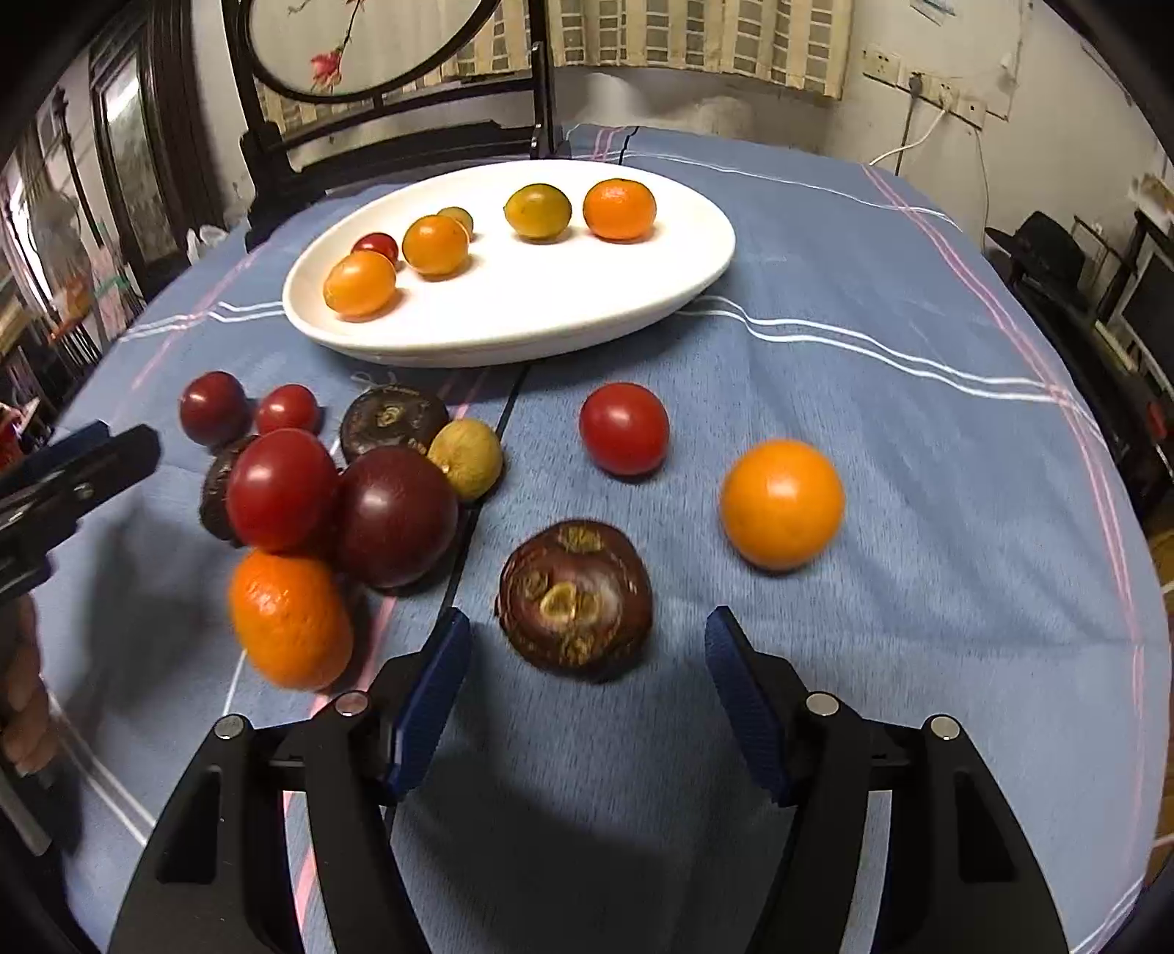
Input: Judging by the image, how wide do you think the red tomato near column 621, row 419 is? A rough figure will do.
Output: Best guess: 1 inch.
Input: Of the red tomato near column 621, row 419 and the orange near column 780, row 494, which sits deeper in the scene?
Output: The red tomato is deeper.
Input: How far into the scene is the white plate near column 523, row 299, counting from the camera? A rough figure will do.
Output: 8 inches, roughly.
